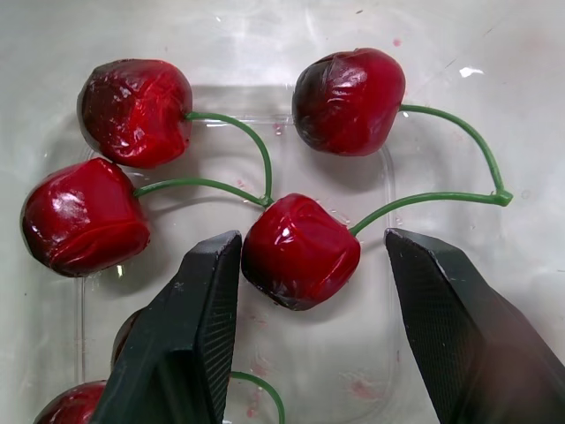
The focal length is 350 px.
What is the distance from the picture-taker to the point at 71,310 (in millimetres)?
108

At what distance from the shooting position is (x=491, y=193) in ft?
0.370

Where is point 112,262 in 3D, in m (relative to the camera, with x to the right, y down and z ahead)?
(-0.047, 0.014, 0.095)

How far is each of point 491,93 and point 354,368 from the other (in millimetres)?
101

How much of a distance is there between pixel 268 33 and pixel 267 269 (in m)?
0.078

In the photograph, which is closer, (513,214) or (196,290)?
(196,290)

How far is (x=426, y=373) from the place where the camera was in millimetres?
84

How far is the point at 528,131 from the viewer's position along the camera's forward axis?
0.373 ft

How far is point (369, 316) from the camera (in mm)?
110

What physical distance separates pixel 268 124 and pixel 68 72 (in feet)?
0.218

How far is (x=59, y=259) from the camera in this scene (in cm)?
8.7

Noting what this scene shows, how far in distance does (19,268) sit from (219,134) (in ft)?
0.246

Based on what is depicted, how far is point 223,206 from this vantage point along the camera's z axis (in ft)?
0.360

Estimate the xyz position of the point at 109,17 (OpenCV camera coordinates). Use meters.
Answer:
(-0.057, -0.064, 0.112)

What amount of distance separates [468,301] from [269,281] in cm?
4.7

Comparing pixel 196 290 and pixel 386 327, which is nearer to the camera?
pixel 196 290

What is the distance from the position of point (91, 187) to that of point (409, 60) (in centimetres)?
10.5

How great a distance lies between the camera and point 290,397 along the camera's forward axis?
4.27 inches

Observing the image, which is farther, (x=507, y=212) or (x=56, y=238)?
(x=507, y=212)

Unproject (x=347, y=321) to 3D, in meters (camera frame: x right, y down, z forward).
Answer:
(0.021, 0.034, 0.110)

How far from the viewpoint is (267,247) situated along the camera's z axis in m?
0.091
